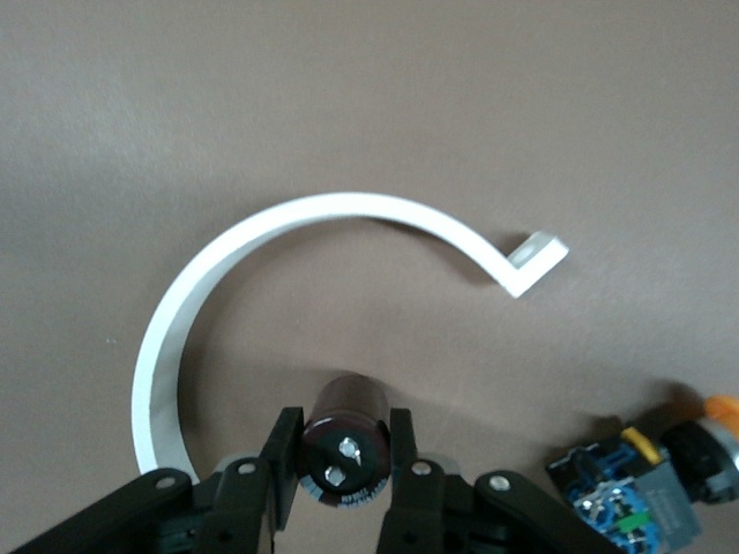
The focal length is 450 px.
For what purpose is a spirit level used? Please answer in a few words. Checking whether surfaces are level
So how far away from us is the point at 713,119 in this picture? [cm] Round it. 18
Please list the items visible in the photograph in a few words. Black gripper, dark cylindrical component, curved white strip, colourful parts
Give me the direct distance from the large white bracket located at 186,302 to the capacitor located at 344,439. [cm] Round it. 7
quick q: the point at 707,114 under 40 cm from the cam? Yes or no? yes
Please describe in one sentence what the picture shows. A black gripper is positioned around a dark cylindrical component with two metal terminals, beside a curved white strip and some colourful parts on a plain brownish-grey surface.
How far off is the large white bracket located at 186,302 from whoever took this picture? [cm] Round it. 16
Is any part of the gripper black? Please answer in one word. Yes
